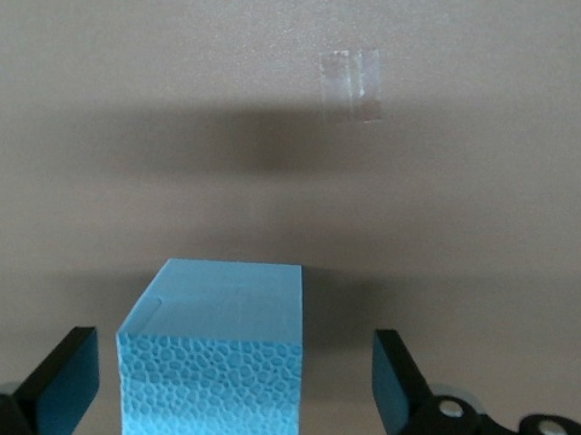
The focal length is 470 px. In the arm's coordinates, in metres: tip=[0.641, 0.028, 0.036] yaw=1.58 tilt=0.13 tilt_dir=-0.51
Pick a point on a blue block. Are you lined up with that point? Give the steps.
Blue block: at (212, 351)
Going straight down, the gripper lands at: (237, 338)
Offset right in the picture ≈ -0.008 m
Offset up in the picture ≈ -0.002 m
Picture right, in the arm's axes = (cos(yaw), sin(yaw)) = (cos(1.58), sin(1.58)) = (-0.009, 1.000)
Picture up, in the arm's axes = (-sin(yaw), cos(yaw)) = (-1.000, -0.009)
Move = offset right × picture right + offset up × picture up = -0.008 × (-0.009, 1.000) + (-0.002) × (-1.000, -0.009) = (0.002, -0.008) m
Target = tip + move = (0.641, 0.028) + (0.002, -0.008) = (0.643, 0.020) m
Length of the move = √(0.002² + (-0.008)²) = 0.008 m
Lined up (within 0.02 m)? 0.008 < 0.02, so yes
